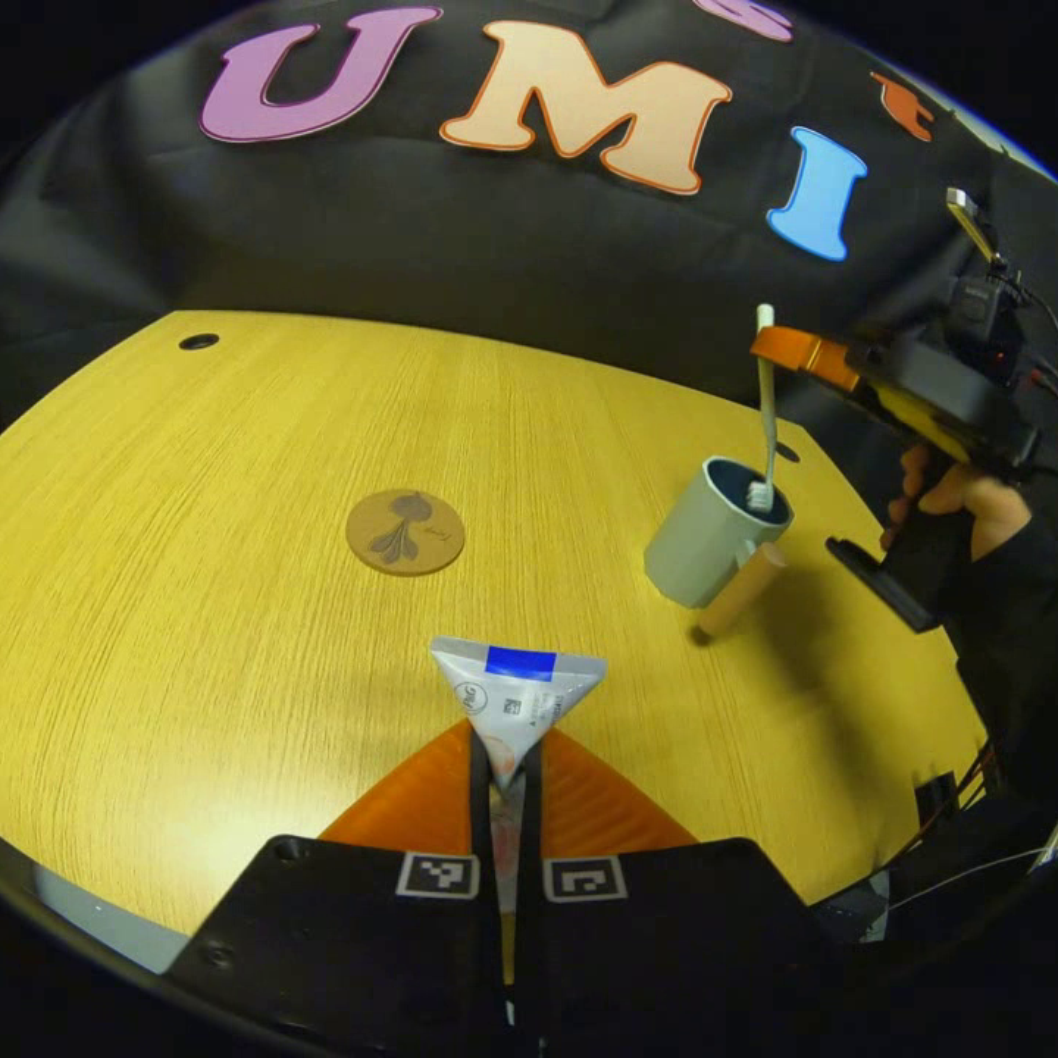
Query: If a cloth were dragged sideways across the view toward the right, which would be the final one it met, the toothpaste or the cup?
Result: The cup
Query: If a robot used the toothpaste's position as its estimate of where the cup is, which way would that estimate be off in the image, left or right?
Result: Left
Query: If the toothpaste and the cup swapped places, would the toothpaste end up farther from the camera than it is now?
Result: Yes
